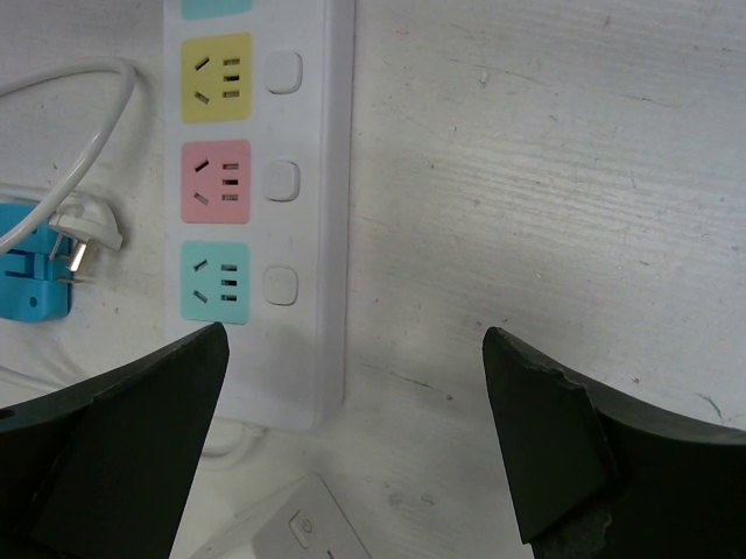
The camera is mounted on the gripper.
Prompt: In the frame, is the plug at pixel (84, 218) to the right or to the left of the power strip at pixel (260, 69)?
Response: left

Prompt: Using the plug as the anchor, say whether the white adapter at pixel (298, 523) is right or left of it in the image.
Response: right

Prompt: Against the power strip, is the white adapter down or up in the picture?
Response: down

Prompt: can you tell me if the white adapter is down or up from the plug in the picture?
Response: down

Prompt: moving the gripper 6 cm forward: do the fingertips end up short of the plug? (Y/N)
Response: Y

